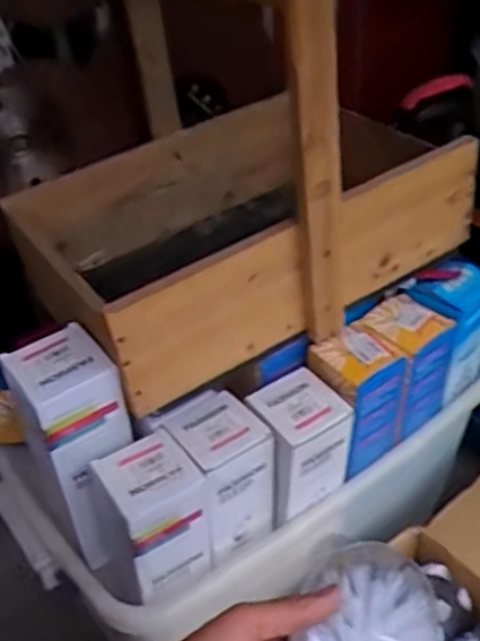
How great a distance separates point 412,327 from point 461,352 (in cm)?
10.2

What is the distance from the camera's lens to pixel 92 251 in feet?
2.89

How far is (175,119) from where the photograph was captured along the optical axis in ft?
3.03

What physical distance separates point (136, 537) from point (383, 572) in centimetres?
27.2

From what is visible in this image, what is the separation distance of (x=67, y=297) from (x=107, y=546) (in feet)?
1.08

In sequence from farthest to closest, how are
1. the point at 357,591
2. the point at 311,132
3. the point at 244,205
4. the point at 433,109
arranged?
the point at 433,109, the point at 244,205, the point at 311,132, the point at 357,591

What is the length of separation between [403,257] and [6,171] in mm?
477

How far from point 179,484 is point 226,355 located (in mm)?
135

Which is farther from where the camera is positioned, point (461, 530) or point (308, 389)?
point (461, 530)

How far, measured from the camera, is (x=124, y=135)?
89.7cm

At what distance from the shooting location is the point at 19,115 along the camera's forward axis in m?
0.79

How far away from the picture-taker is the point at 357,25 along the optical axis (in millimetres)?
1099

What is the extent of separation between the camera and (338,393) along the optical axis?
2.293 ft

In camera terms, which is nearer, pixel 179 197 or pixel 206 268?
pixel 206 268

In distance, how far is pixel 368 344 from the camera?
718mm

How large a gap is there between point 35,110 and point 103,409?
0.36 m

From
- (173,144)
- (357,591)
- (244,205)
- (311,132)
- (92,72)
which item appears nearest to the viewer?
(357,591)

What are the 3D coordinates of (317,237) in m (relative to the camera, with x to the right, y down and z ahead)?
(0.073, -0.077, 0.646)

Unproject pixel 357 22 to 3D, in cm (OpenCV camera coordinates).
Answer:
(18.5, -46.9, 108.9)

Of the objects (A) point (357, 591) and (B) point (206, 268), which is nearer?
(A) point (357, 591)

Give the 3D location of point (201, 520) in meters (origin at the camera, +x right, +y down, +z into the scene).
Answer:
(-0.036, 0.186, 0.649)

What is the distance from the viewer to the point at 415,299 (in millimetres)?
775

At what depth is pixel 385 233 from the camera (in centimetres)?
70.5
